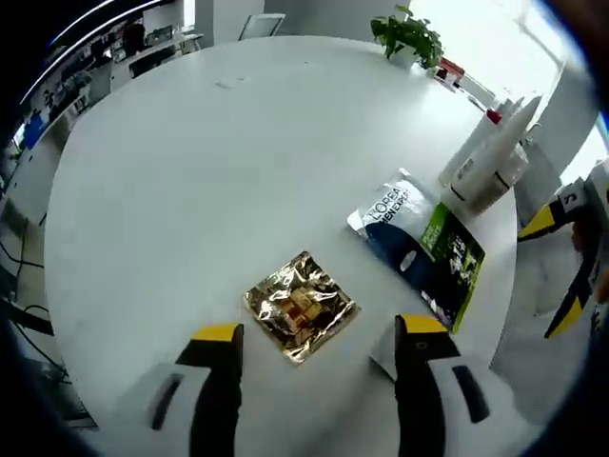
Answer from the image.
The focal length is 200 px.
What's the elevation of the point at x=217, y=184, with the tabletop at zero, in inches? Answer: 0.0 inches
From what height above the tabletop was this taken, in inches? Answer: 5.8 inches
